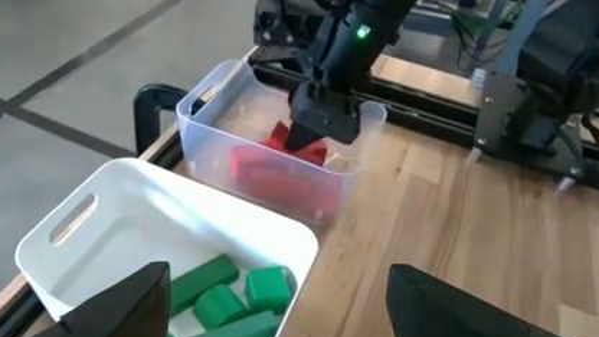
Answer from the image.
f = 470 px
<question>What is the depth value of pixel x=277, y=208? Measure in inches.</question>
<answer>19.2 inches.</answer>
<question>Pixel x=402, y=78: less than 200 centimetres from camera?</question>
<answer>Yes.</answer>
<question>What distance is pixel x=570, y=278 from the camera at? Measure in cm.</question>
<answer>48.2 centimetres.</answer>
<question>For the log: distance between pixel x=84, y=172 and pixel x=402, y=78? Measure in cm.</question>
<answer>138.3 centimetres.</answer>
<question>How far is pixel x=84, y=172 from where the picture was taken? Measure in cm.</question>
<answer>170.0 centimetres.</answer>
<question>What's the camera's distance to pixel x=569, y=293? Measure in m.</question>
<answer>0.467 metres.</answer>
